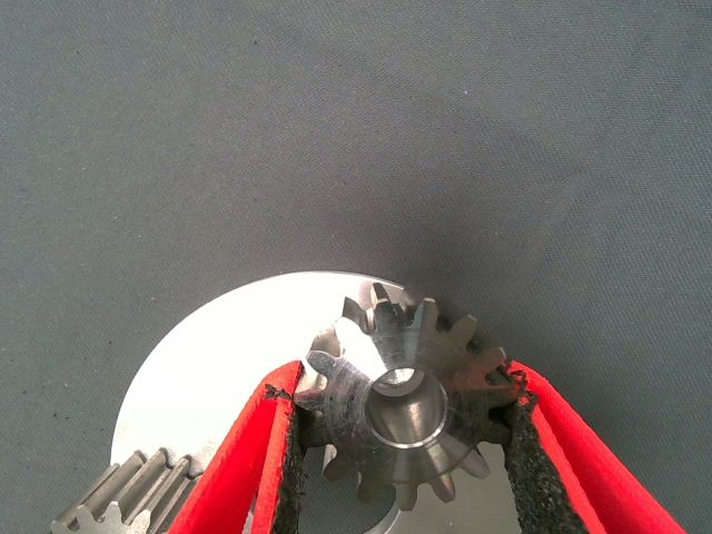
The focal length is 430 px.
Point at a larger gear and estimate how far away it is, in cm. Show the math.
Location: (404, 405)
Edge pixels: (379, 493), (435, 302)
Size in the image = √((435 - 379)² + (493 - 302)²) = 199 px
Real size ≈ 3.7 cm
Depth = focal length · real size / size in the image = 430 · 3.7 / 199 = 8.0 cm
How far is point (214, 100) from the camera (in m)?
0.13
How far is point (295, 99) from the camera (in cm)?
13.0
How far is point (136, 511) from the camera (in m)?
0.11
